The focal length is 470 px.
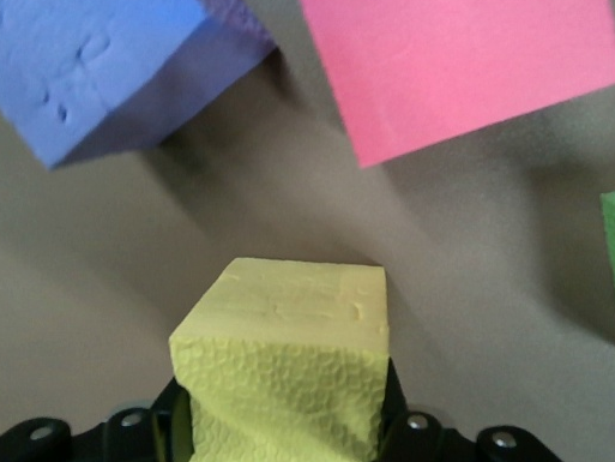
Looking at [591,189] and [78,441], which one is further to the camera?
[591,189]

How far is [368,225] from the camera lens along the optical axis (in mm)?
172

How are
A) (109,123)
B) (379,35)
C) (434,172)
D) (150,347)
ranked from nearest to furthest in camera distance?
1. (379,35)
2. (109,123)
3. (434,172)
4. (150,347)

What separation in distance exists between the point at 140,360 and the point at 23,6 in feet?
0.481

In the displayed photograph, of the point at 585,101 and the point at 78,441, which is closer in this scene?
the point at 78,441

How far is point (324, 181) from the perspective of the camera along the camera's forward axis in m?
0.170

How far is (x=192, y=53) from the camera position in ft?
0.378

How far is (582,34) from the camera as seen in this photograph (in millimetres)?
92

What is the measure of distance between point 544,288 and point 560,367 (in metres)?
0.033

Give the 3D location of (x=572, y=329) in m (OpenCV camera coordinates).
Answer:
(0.097, 0.036, 0.168)

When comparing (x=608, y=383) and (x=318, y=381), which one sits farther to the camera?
(x=608, y=383)

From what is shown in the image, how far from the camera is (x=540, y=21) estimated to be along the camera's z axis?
0.092 m

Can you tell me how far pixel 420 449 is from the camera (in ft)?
0.339

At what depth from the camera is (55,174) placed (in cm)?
19.0

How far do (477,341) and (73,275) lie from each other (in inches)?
6.64

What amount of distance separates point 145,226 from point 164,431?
9.1cm

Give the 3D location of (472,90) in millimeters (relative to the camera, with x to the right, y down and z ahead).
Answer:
(36, -30, 98)

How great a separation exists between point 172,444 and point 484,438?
0.079 m

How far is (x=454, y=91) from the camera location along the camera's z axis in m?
0.099

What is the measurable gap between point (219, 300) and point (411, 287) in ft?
0.238

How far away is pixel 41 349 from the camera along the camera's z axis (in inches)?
8.49

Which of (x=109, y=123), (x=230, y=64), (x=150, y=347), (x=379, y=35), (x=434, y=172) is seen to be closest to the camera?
(x=379, y=35)

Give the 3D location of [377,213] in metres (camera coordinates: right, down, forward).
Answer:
(0.026, -0.007, 0.170)
